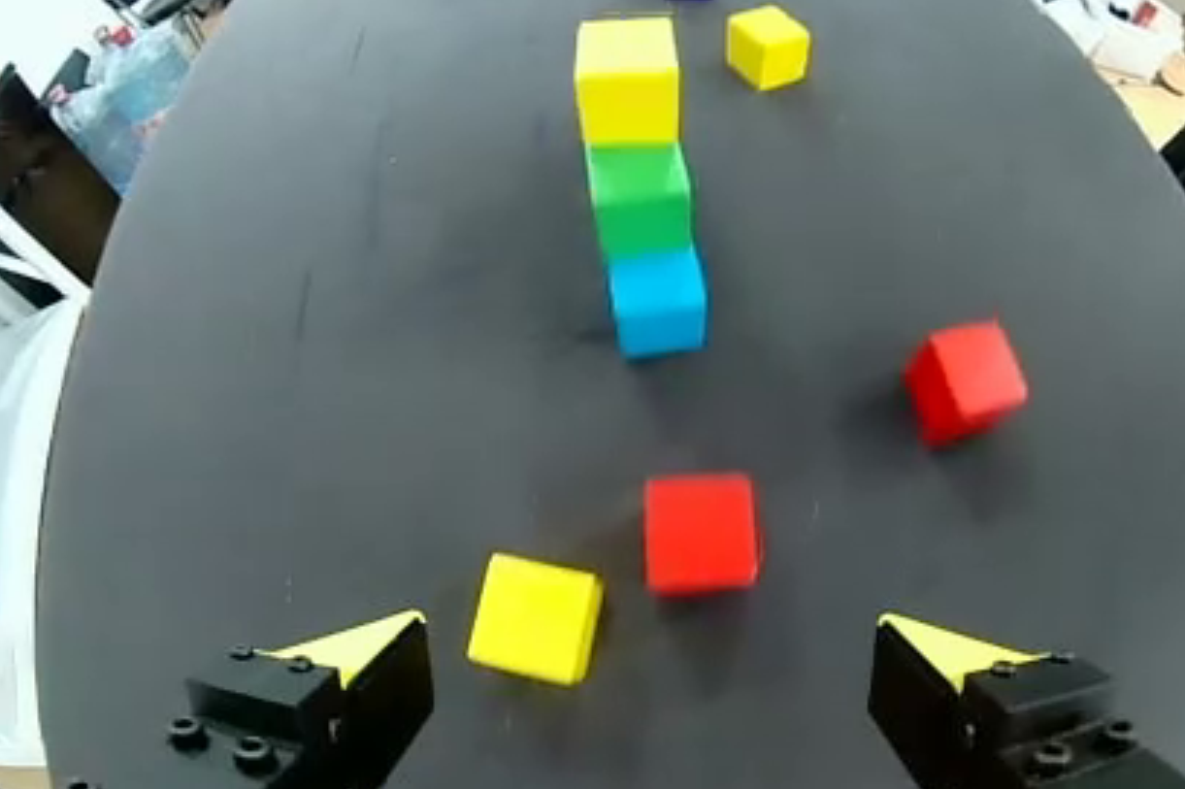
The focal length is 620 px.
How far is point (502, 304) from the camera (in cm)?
23.5
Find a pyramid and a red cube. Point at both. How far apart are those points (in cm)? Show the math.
Pyramid: pixel (641, 193), depth ~ 17.8 cm
Red cube: pixel (700, 531), depth ~ 16.8 cm
Gap across the image ~ 10.0 cm
Depth gap = 17.8 - 16.8 = 1.0 cm
Total distance = sqrt(gap across the image**2 + depth gap**2) = sqrt(10.0**2 + 1.0**2) = 10.0 cm
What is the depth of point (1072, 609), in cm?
17.7
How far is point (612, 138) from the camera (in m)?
0.183
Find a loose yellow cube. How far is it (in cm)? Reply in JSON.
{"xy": [534, 621], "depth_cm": 15.9}
